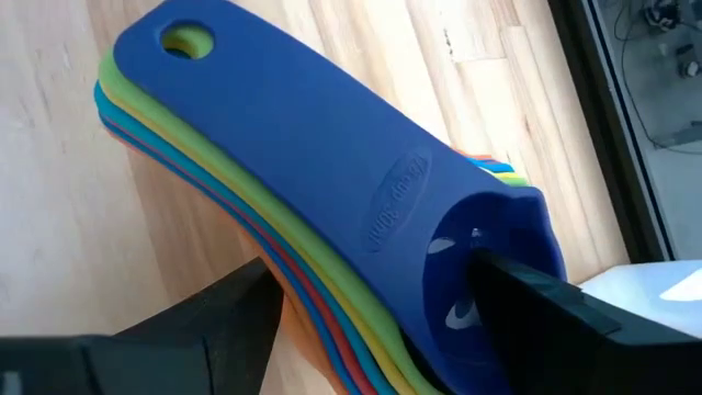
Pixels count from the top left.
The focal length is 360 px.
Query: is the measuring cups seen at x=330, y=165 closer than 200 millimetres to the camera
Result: Yes
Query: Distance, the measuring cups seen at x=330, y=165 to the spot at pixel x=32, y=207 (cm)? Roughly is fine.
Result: Best guess: 10 centimetres.
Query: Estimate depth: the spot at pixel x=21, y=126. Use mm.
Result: 107 millimetres, roughly.
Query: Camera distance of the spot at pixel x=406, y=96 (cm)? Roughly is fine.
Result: Estimated at 18 centimetres.
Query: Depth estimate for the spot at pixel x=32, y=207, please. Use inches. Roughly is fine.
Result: 4 inches.
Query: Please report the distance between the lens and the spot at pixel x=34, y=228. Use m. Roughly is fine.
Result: Around 0.10 metres.
